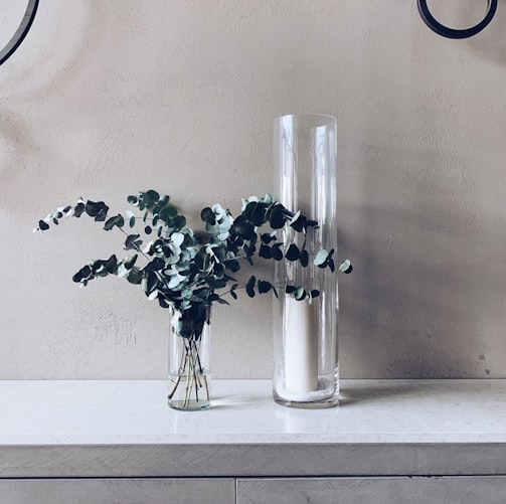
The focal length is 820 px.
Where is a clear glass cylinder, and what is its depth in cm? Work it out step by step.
Pixel: (321, 314)
Edges: (307, 115), (307, 406)
Span in pixels = 406 - 115 = 291 px
True span: about 60.5 cm
Distance = focal length * true span / span in pixels = 820 * 60.5 / 291 = 170.5 cm
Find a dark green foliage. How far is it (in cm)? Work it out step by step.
Pixel: (198, 253)
Edges: (38, 228), (349, 265)
Span in pixels = sqrt((349 - 38)^2 + (265 - 228)^2) = 313 px
True span: about 63.8 cm
Distance = focal length * true span / span in pixels = 820 * 63.8 / 313 = 167.1 cm
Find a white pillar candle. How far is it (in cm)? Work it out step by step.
Pixel: (301, 346)
Edges: (299, 301), (302, 392)
Span in pixels = sqrt((302 - 299)^2 + (392 - 301)^2) = 91 px
True span: about 18.7 cm
Distance = focal length * true span / span in pixels = 820 * 18.7 / 91 = 168.5 cm
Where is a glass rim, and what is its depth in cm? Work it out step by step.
Pixel: (310, 119)
Edges: (275, 118), (336, 121)
Span in pixels = sqrt((336 - 275)^2 + (121 - 118)^2) = 61 px
True span: about 12.8 cm
Distance = focal length * true span / span in pixels = 820 * 12.8 / 61 = 172.1 cm
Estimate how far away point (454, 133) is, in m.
1.91
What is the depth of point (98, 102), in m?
1.90
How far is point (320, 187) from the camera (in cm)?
170.7
